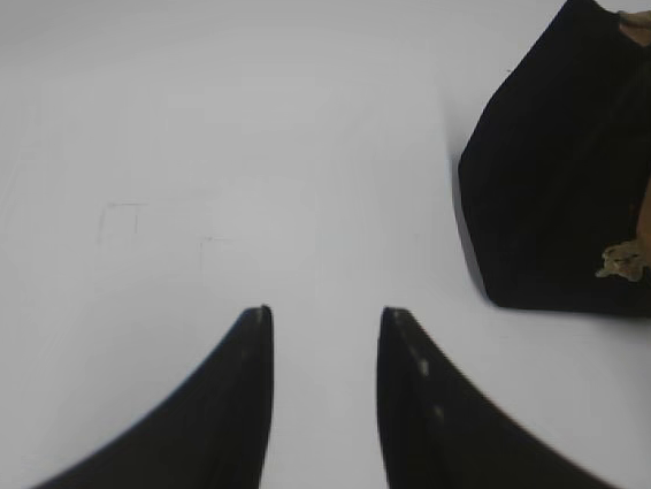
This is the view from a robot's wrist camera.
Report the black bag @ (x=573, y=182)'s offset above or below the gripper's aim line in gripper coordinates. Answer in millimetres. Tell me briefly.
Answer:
It's 43 mm down.
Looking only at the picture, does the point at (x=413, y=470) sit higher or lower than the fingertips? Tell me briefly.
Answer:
The point at (x=413, y=470) is lower in the picture.
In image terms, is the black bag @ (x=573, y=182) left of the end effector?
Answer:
no
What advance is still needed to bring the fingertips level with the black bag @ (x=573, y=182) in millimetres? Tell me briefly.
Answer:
Around 238 mm to go.
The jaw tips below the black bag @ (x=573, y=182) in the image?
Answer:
Yes.
